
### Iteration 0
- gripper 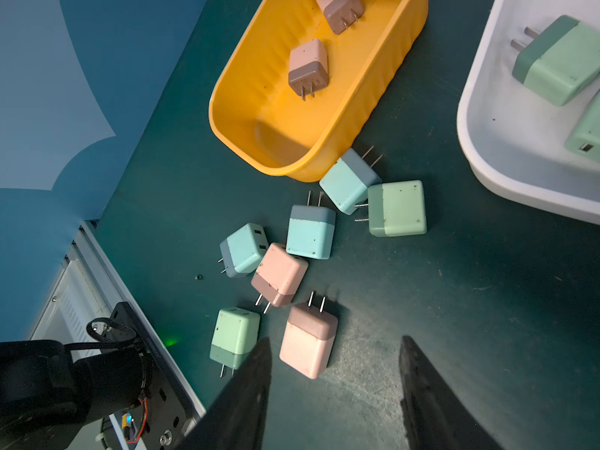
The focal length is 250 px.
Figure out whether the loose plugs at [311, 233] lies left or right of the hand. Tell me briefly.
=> The loose plugs at [311, 233] lie to the gripper's left.

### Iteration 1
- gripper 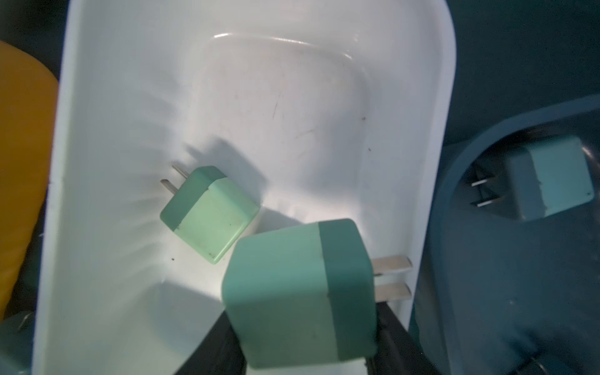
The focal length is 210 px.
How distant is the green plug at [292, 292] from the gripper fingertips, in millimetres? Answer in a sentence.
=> The green plug at [292, 292] lies roughly 35 mm from the fingertips.
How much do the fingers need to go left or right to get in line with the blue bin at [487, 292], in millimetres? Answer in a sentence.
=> The lateral shift required before the jaws line up with the blue bin at [487, 292] is 133 mm right.
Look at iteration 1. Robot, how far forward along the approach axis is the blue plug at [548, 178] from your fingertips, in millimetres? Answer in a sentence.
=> Depth-wise, along the approach, the blue plug at [548, 178] lies in front of the fingers by 50 mm.

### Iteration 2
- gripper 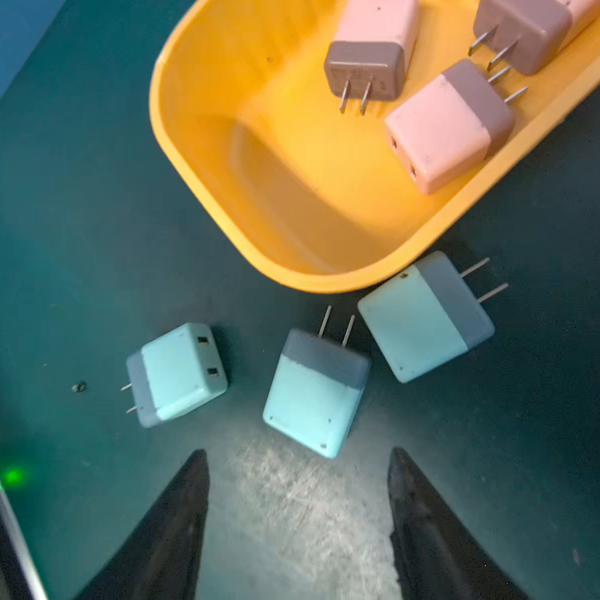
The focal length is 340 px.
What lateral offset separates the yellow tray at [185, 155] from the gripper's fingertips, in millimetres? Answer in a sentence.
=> To be in line with the yellow tray at [185, 155], the fingertips should slide 55 mm left.
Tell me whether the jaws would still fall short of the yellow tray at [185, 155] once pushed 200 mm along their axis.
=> no
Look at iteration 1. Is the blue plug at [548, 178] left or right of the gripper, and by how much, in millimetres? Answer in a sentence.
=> The left-right offset of the blue plug at [548, 178] with respect to the end effector is 141 mm right.
